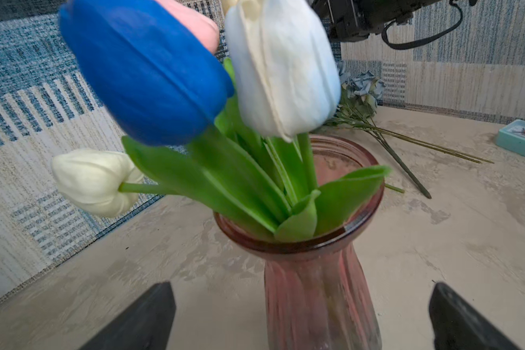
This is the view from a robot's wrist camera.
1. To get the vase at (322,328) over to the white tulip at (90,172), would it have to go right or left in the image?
Left.
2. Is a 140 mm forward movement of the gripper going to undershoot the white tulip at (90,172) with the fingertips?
No.
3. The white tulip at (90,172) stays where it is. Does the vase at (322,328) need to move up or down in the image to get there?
Up.
